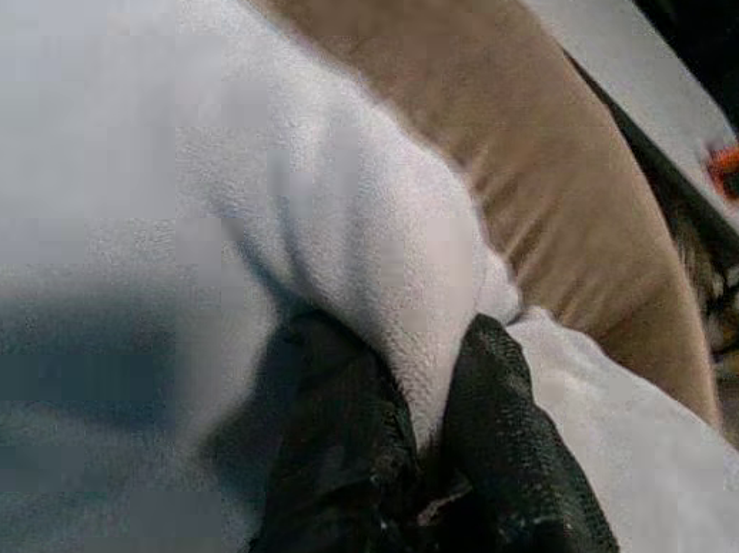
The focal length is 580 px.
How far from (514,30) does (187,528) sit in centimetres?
48.5

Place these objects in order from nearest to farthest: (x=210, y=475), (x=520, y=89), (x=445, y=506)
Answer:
(x=445, y=506) < (x=210, y=475) < (x=520, y=89)

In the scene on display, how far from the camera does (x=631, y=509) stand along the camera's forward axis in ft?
0.382

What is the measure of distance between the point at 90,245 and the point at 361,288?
4.5 cm

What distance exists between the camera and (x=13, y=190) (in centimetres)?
9.0

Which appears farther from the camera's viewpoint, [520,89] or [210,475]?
[520,89]

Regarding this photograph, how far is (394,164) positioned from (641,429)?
0.084 meters

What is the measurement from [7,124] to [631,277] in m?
0.576

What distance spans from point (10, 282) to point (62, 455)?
0.027 meters

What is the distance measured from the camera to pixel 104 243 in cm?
8.9

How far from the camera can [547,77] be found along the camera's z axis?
0.504 m

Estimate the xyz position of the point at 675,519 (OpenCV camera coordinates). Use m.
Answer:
(0.060, 0.048, 0.115)

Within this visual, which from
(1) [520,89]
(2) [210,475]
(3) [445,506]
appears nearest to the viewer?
(3) [445,506]

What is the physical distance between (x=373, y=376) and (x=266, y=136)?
1.71 inches

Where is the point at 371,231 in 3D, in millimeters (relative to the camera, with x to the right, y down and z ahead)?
(0, -6, 75)

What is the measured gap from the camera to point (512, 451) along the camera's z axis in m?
0.063

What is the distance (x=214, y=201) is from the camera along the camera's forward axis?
3.46 inches

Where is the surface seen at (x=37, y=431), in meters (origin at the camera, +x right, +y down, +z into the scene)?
(-0.049, 0.023, 0.085)

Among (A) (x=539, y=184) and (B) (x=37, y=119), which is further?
(A) (x=539, y=184)

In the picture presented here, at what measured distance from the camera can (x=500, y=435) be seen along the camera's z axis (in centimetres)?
6.4

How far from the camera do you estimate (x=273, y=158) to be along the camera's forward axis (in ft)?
0.283

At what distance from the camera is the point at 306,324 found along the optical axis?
0.077 m

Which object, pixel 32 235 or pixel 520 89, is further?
pixel 520 89
